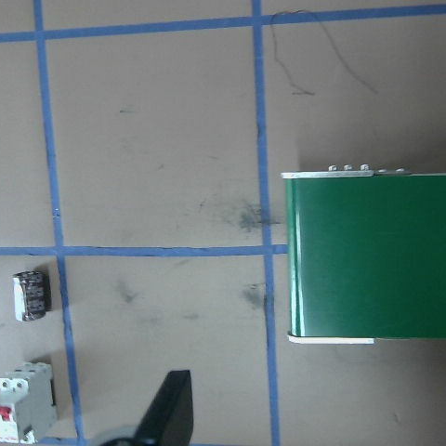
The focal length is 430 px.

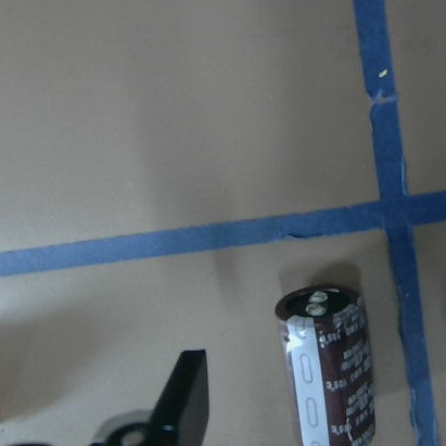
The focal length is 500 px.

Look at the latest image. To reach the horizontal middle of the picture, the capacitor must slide left.
